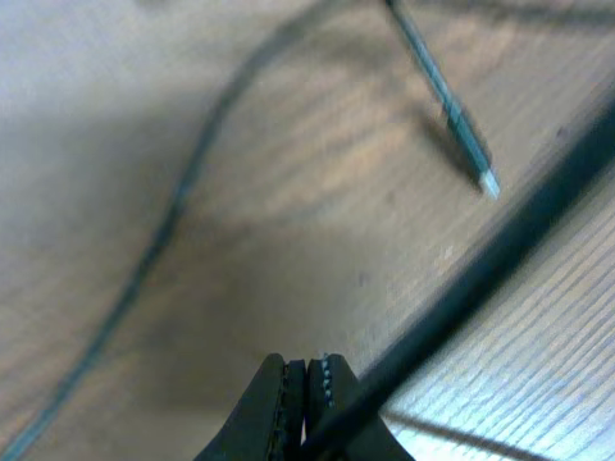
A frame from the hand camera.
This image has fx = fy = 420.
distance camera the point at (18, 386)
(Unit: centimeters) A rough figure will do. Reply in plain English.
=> I'd say 18 cm.
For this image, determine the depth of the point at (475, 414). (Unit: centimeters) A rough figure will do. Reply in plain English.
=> 17 cm.
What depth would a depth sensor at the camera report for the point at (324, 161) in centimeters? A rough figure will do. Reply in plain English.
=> Close to 20 cm.
